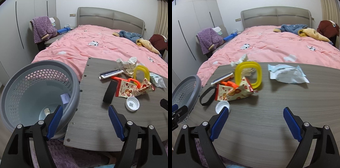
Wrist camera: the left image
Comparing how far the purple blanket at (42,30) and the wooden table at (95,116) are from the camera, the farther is the purple blanket.
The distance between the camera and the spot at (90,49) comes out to fifty-five centimetres.
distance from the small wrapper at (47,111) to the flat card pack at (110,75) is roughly thirty-four centimetres
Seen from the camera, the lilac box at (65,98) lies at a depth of twenty-nine centimetres.
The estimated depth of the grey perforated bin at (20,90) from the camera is twenty-five centimetres.
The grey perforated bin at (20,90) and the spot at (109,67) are thirty-six centimetres apart.
